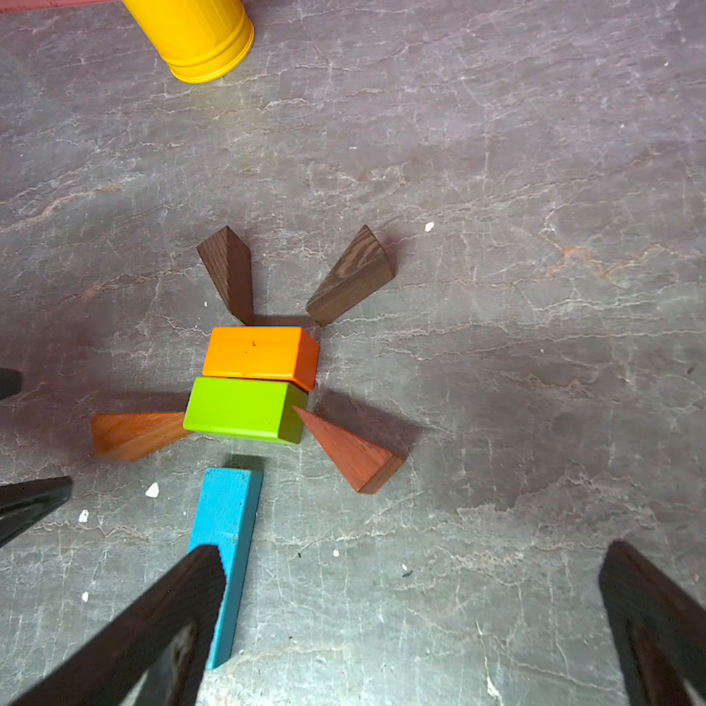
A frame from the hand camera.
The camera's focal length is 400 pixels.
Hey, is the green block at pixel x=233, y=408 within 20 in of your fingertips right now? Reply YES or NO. YES
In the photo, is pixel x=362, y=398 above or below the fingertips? above
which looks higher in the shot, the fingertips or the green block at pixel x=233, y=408 the green block at pixel x=233, y=408
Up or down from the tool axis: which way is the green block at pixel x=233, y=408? down
